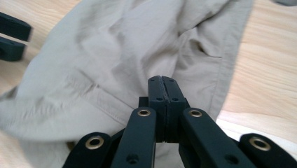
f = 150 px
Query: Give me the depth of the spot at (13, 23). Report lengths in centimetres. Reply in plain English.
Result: Looking through the camera, the spot at (13, 23) is about 18.6 centimetres away.
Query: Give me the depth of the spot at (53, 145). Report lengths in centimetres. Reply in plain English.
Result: The spot at (53, 145) appears at a camera distance of 13.7 centimetres.
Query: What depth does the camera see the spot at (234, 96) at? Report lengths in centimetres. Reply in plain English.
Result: The camera sees the spot at (234, 96) at a depth of 17.0 centimetres.
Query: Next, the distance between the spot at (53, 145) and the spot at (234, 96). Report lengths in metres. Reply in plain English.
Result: The vector from the spot at (53, 145) to the spot at (234, 96) has a length of 0.190 metres.
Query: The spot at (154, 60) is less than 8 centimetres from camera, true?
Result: No
